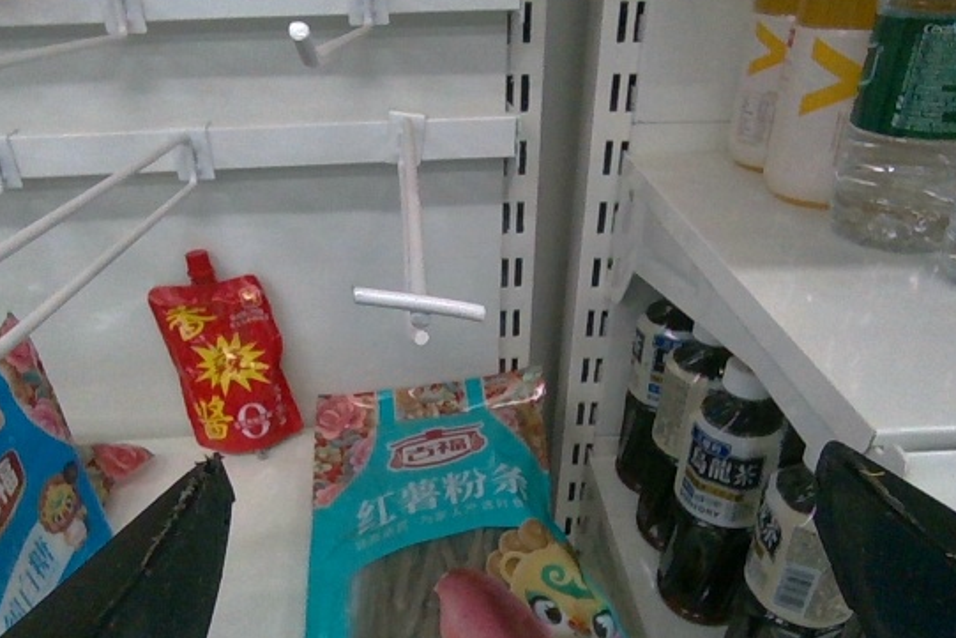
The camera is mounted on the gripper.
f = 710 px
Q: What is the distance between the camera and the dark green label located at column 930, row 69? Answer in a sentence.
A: The depth of the dark green label located at column 930, row 69 is 328 millimeters.
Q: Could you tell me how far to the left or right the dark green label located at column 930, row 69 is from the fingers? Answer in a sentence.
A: The side offset from the fingertips to the dark green label located at column 930, row 69 works out to 215 millimeters right.
